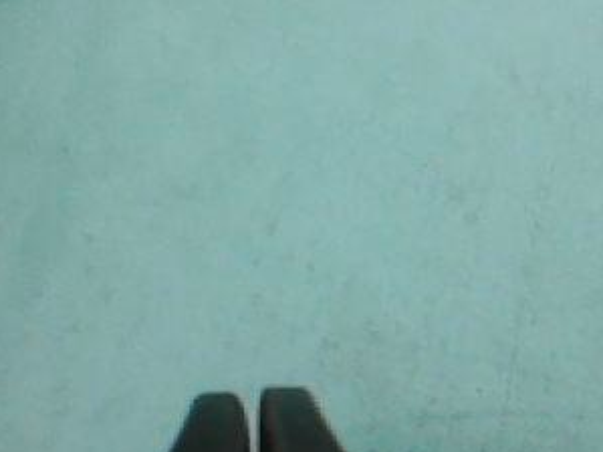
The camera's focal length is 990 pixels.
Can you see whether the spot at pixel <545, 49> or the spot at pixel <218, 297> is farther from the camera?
The spot at pixel <545, 49>.

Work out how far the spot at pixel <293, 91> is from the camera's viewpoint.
295 millimetres.

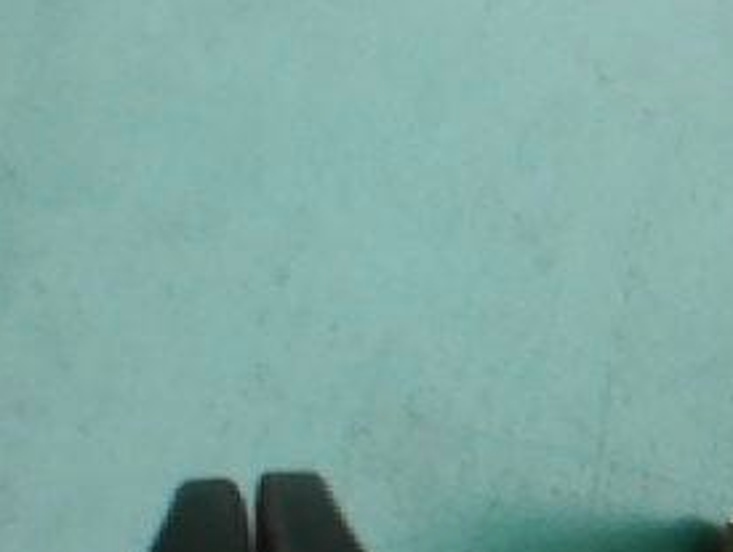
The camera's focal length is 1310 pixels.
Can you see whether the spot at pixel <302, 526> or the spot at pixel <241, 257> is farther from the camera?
The spot at pixel <241, 257>.

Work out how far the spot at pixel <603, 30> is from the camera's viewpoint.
357 millimetres.

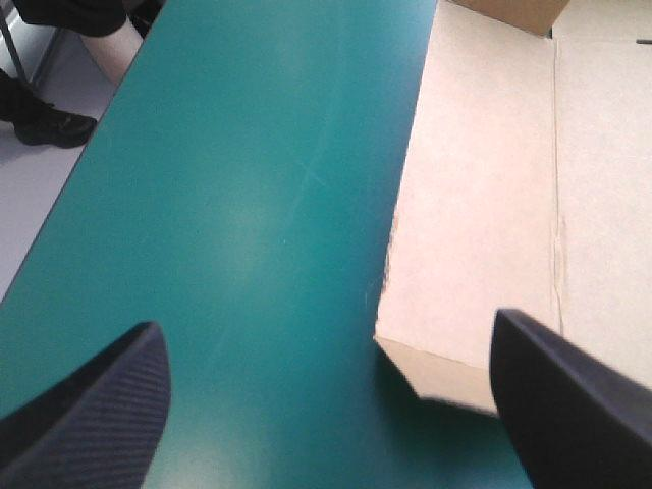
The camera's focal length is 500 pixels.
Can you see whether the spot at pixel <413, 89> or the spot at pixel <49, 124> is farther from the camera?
The spot at pixel <49, 124>.

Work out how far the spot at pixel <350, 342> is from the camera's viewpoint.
284 millimetres.

